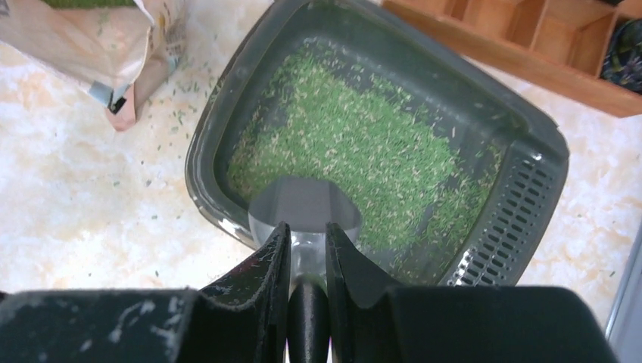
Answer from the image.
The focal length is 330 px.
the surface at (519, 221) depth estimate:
12.8 inches
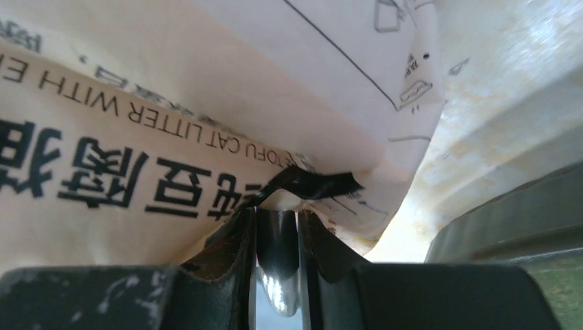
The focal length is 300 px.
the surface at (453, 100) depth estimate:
6.1 inches
